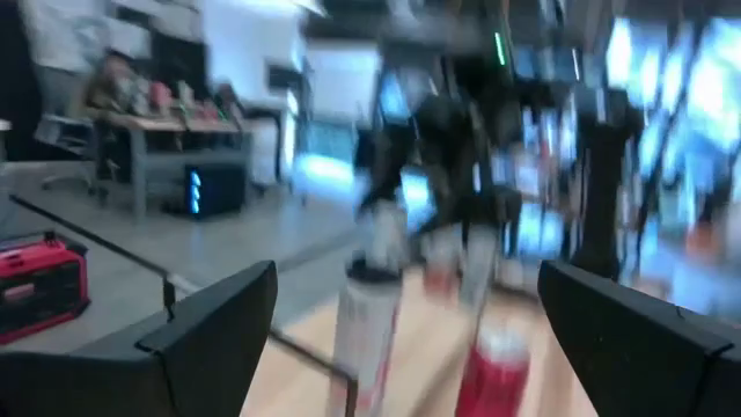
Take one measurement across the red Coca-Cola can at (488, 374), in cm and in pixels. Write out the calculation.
True size ~ 6.0 cm
Edges: (466, 370), (525, 383)
Size in pixels = sqrt((525 - 466)**2 + (383 - 370)**2) = 60 px
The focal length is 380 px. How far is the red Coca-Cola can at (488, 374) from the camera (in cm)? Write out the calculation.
Depth = focal length * true size / size in pixels = 380 * 6.0 / 60 = 38.0 cm
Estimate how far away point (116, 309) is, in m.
1.80
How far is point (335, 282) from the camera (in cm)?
247.7
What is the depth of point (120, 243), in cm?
247.0
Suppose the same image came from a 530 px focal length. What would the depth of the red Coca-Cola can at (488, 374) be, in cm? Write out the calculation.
Depth = focal length * true size / size in pixels = 530 * 6.0 / 60 = 53.0 cm
